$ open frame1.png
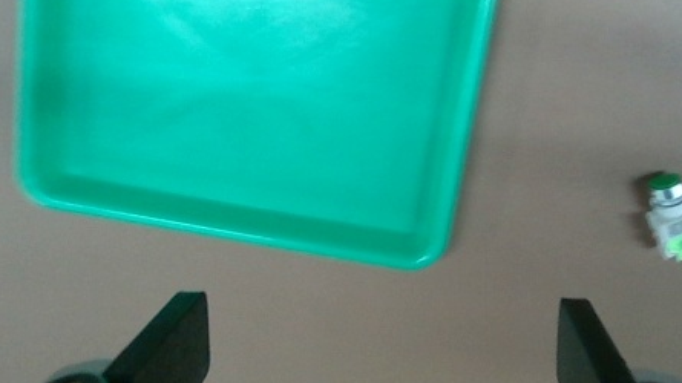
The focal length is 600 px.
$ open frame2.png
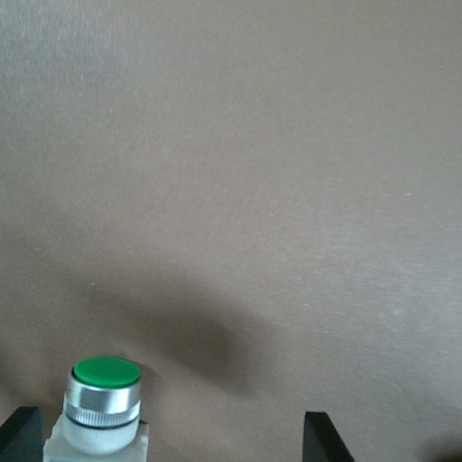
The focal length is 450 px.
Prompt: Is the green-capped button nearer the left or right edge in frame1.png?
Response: right

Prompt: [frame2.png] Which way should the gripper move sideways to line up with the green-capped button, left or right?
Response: left

